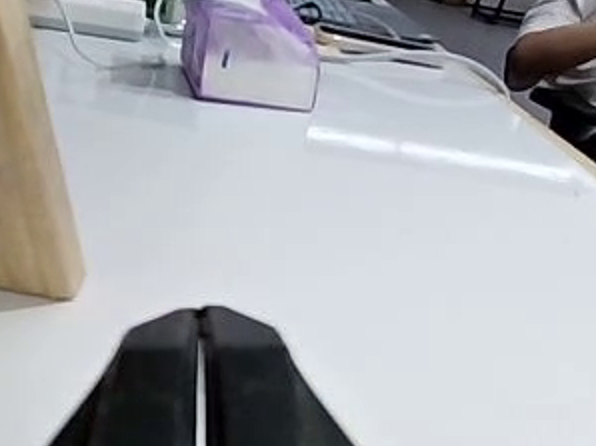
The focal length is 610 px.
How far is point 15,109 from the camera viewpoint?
154 millimetres

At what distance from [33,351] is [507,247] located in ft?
0.784

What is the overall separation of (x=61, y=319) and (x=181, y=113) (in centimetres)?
26.5

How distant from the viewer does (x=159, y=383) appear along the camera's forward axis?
0.238 ft

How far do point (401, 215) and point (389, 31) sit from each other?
0.666 metres

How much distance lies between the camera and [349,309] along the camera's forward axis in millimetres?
235

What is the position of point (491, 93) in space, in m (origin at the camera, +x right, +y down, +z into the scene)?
(0.196, -0.132, 0.712)

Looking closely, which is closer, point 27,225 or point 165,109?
point 27,225

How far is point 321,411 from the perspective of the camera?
0.073 m

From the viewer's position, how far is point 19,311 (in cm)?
18.2

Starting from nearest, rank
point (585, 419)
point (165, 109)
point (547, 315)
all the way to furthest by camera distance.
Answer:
point (585, 419) < point (547, 315) < point (165, 109)

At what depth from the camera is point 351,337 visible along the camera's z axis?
0.218 meters

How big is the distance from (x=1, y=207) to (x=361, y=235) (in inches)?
6.92

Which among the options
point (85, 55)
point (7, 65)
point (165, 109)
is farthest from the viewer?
point (85, 55)

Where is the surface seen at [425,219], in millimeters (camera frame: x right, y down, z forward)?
(64, -1, 336)

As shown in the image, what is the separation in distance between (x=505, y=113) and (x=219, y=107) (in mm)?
301

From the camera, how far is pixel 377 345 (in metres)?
0.217

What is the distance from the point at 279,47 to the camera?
0.480m

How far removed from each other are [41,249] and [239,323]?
0.118 meters

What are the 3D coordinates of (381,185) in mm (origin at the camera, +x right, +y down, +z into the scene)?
(46, -21, 373)

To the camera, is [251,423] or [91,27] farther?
[91,27]

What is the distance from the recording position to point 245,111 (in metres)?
0.469
